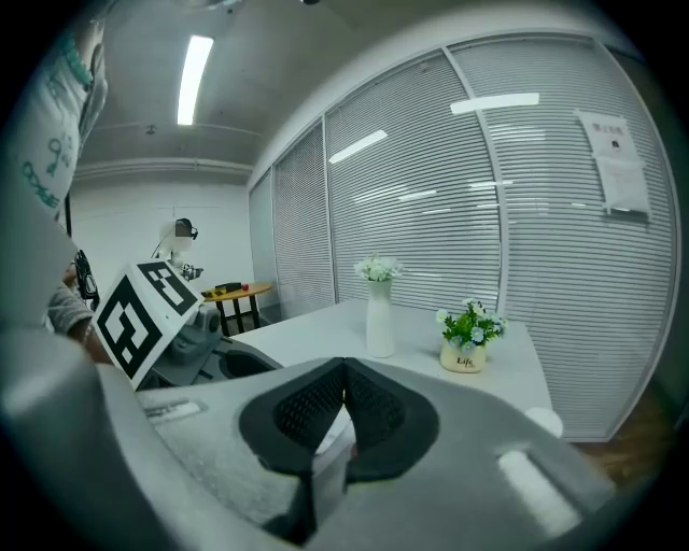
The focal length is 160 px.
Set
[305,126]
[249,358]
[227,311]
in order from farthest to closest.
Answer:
[227,311] → [305,126] → [249,358]

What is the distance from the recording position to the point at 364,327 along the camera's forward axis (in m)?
0.698

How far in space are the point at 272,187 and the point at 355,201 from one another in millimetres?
1530

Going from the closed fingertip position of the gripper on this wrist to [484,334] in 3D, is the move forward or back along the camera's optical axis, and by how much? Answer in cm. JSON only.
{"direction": "forward", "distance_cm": 20.3}

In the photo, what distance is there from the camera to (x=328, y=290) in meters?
1.423

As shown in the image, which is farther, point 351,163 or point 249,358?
point 351,163

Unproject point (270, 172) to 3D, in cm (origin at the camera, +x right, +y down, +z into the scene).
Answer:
(-107.9, -148.4, 201.1)

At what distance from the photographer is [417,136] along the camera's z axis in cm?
73.2

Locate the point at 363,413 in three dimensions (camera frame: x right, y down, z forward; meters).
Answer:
(0.011, 0.082, 0.079)

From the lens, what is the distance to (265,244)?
234.6 centimetres

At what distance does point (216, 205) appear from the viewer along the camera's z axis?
2.494m

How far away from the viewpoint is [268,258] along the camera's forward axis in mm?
2310

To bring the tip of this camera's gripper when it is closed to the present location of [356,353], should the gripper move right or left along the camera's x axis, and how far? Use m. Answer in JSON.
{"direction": "right", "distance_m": 0.045}

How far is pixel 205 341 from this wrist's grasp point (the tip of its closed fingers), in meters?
0.117

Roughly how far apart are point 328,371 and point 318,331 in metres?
0.631

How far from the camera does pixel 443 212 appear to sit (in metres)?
0.735

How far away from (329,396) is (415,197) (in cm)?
98.1

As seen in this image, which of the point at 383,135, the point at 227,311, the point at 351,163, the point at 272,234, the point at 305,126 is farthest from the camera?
the point at 227,311

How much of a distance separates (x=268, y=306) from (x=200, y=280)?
4.534 feet

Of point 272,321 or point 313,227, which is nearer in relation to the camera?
point 313,227

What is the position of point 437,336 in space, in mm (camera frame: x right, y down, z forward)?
(354, 236, 553)

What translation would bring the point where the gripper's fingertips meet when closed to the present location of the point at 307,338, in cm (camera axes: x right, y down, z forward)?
(-14.5, 20.3, 51.5)

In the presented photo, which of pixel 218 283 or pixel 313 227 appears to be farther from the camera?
pixel 218 283

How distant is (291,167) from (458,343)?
213.4 centimetres

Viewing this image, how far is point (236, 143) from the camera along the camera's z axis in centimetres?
227.1

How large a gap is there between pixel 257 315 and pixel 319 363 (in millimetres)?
2301

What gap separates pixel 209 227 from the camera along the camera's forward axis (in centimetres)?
243.1
